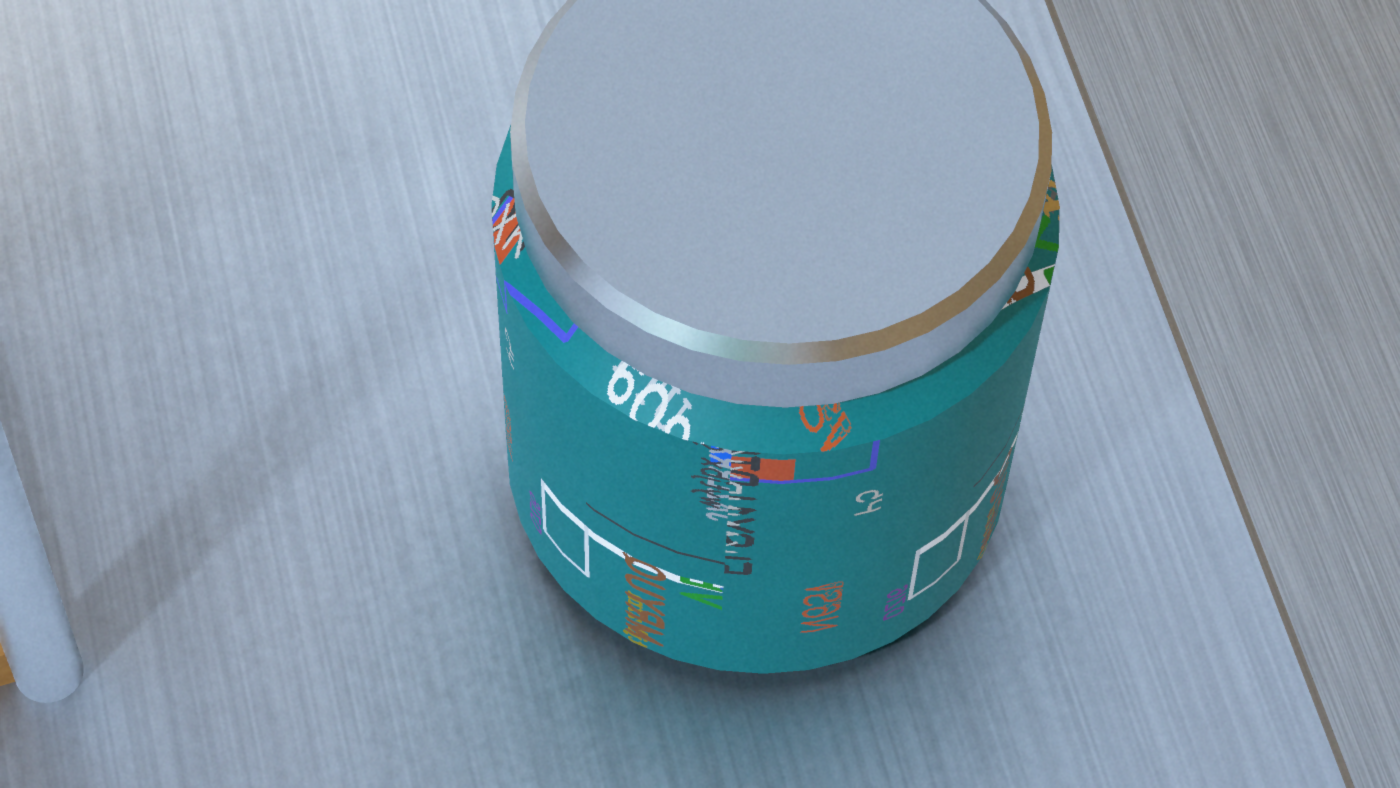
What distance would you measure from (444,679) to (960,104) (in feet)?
0.41

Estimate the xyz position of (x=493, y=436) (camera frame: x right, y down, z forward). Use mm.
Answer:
(-33, 7, 508)

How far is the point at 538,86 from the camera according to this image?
0.43 meters

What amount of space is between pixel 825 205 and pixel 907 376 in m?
0.03

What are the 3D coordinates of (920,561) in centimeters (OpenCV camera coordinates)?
(3.2, 2.5, 46.5)

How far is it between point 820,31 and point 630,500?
0.07 meters

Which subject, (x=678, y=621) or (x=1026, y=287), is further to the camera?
(x=678, y=621)

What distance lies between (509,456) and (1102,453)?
9.7 cm

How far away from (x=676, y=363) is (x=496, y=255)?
0.04m

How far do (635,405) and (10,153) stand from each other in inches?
6.27

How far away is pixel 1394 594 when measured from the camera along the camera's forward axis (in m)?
1.50

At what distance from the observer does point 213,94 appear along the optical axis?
540 mm

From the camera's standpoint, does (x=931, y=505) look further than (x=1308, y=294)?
No

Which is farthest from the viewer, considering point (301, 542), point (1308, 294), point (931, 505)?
point (1308, 294)

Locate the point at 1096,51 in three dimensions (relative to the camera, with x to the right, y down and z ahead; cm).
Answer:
(20.8, -18.0, 165.8)

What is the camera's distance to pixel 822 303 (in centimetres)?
41.0

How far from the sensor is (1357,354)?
156.7 centimetres

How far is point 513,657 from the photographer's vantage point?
488 mm

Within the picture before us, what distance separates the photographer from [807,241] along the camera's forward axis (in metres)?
0.41

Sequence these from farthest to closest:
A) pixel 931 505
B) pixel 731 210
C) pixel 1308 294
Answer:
pixel 1308 294 > pixel 931 505 > pixel 731 210

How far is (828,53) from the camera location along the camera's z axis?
1.413 ft

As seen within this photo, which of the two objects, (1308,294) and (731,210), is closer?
(731,210)

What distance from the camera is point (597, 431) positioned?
434mm
